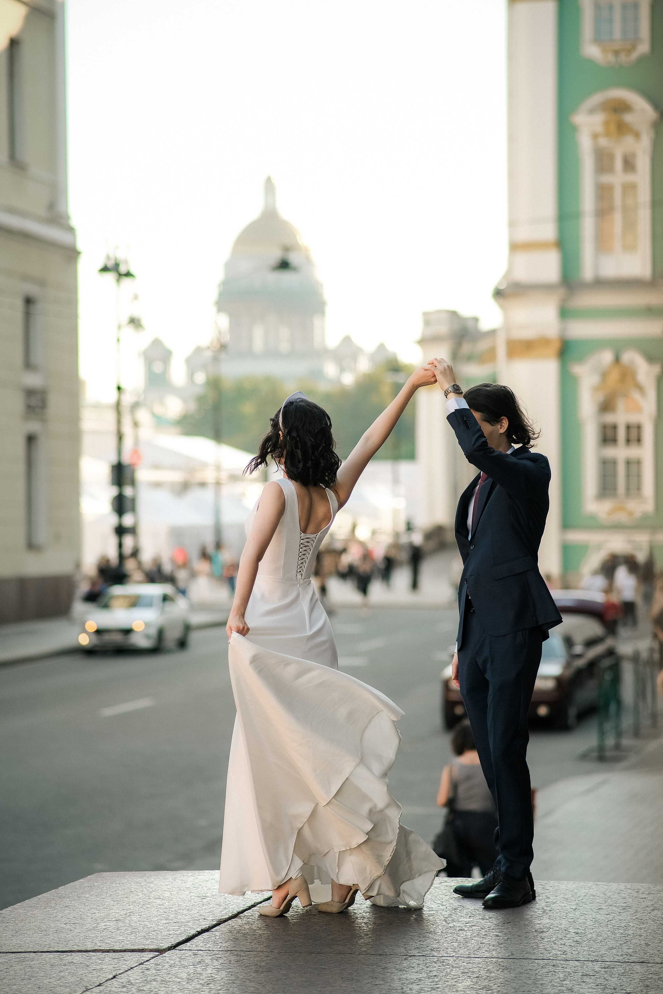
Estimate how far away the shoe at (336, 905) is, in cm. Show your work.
Edge pixels: (317, 910), (358, 888)
True span across the view: about 15.8 cm
Apparent span = sqrt((358 - 317)^2 + (910 - 888)^2) = 47 px
Focal length: about 3530 px
Distance from the camera = focal length * true span / apparent span = 3530 * 15.8 / 47 = 1186.7 cm
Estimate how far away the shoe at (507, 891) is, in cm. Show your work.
Edge pixels: (484, 898), (532, 898)
True span across the view: about 16.7 cm
Apparent span = 532 - 484 = 48 px
Distance from the camera = focal length * true span / apparent span = 3530 * 16.7 / 48 = 1228.1 cm
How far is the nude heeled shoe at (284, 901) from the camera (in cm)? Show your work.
Edge pixels: (258, 910), (309, 892)
True span across the view: about 18.4 cm
Apparent span = sqrt((309 - 258)^2 + (910 - 892)^2) = 54 px
Distance from the camera = focal length * true span / apparent span = 3530 * 18.4 / 54 = 1202.8 cm
